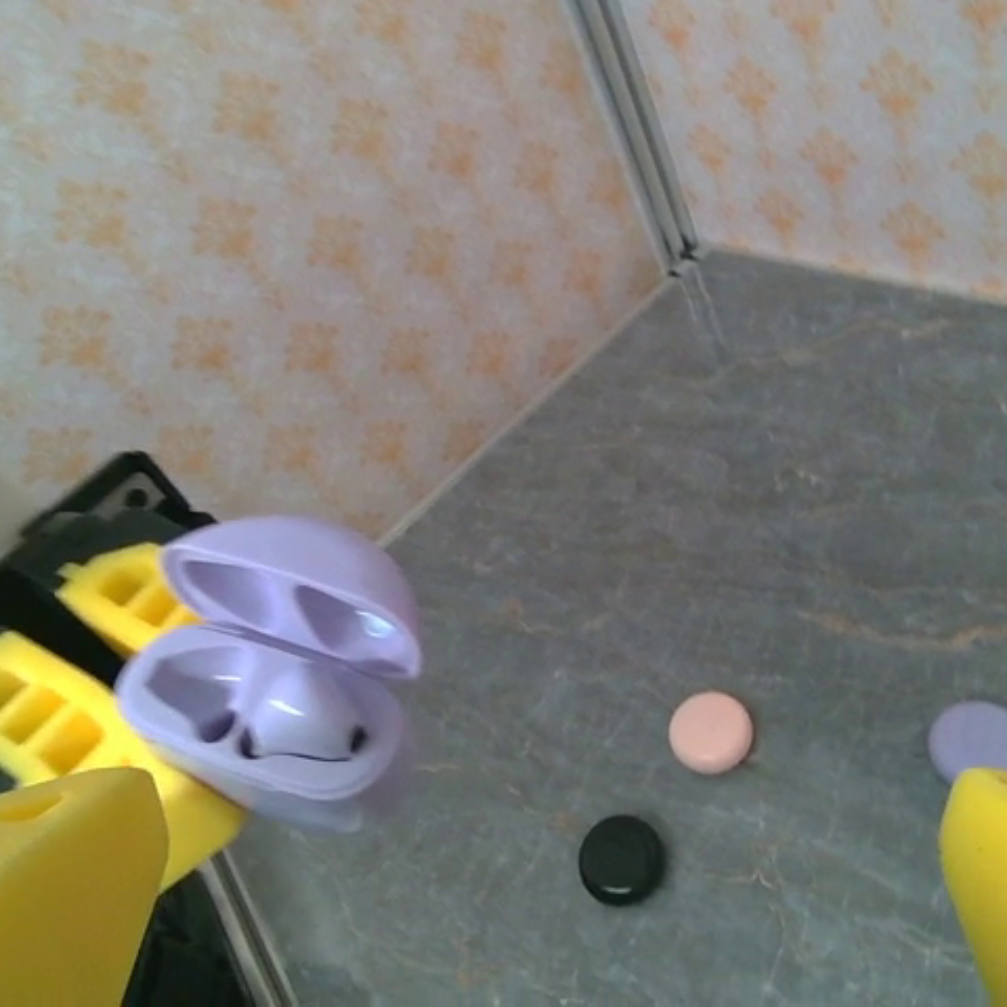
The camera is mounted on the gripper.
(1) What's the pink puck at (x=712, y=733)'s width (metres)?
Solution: 0.048 m
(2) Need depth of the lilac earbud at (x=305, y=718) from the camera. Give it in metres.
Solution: 0.121 m
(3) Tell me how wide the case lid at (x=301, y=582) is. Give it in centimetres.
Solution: 2.2 cm
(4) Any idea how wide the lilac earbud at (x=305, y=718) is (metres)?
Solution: 0.017 m
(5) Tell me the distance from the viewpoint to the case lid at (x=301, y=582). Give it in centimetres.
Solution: 12.6 cm
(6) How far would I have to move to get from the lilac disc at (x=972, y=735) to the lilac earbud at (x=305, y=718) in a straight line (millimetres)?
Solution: 402 mm
